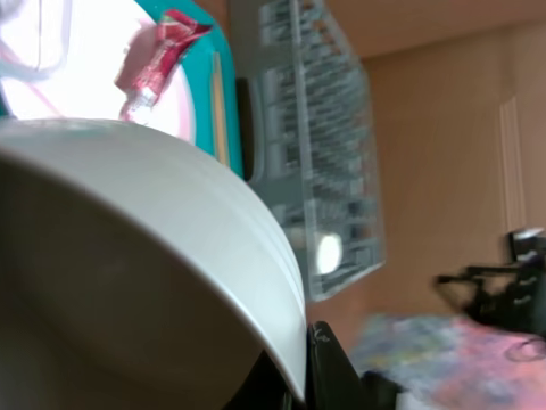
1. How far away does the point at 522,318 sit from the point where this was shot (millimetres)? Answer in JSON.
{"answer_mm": 366}
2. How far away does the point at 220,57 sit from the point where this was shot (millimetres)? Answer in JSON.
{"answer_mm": 490}
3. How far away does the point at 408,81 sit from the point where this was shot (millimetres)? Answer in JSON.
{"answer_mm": 1038}
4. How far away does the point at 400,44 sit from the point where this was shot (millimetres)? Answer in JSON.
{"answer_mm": 992}
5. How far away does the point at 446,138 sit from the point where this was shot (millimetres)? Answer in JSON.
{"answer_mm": 996}
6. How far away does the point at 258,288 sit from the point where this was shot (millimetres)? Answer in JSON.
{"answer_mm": 71}
